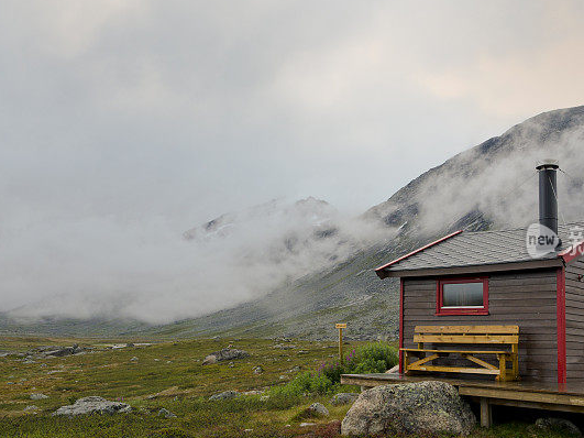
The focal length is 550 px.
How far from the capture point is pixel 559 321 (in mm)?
16632

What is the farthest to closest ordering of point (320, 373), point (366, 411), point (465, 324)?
point (320, 373) → point (465, 324) → point (366, 411)

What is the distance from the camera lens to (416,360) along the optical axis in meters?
20.3

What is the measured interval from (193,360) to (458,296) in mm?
61315

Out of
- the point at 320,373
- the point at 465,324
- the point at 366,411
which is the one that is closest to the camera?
the point at 366,411

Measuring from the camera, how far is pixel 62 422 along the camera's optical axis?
2058 centimetres

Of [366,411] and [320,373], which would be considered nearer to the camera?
[366,411]

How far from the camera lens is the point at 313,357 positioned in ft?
205

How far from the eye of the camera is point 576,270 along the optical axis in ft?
57.2

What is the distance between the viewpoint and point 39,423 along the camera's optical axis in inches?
811

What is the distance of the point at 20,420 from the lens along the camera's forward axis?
21.7 m

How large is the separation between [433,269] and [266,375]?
28845 mm

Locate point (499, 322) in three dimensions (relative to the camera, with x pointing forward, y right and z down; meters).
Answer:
(18.17, 7.03, 3.52)

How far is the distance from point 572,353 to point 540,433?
3.57 m

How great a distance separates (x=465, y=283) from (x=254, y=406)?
9.88 metres

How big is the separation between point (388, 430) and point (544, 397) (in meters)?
4.26

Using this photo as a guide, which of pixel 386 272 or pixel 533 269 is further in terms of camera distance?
pixel 386 272

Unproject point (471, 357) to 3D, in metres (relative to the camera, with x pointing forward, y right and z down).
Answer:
(18.54, 6.18, 4.76)

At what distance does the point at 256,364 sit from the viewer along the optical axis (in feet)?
191

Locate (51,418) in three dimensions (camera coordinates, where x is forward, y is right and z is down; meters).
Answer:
(21.64, -9.19, 7.68)

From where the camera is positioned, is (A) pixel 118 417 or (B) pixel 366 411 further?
(A) pixel 118 417

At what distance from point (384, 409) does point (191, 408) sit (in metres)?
11.5

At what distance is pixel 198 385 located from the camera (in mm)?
41067
